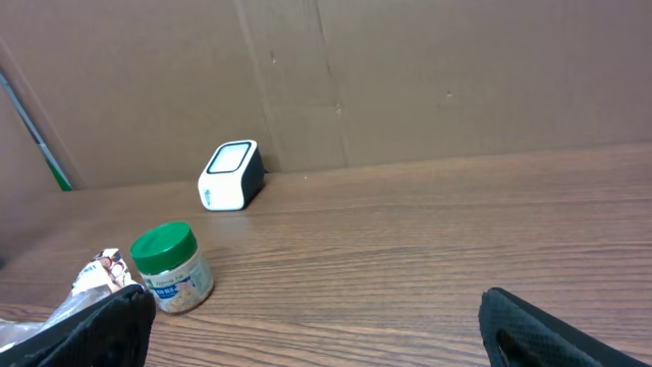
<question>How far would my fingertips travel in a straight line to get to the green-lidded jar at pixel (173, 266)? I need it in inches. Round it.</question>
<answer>approx. 12 in</answer>
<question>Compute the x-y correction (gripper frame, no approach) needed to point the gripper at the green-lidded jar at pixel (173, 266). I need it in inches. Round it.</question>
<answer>left by 6 in / down by 6 in</answer>
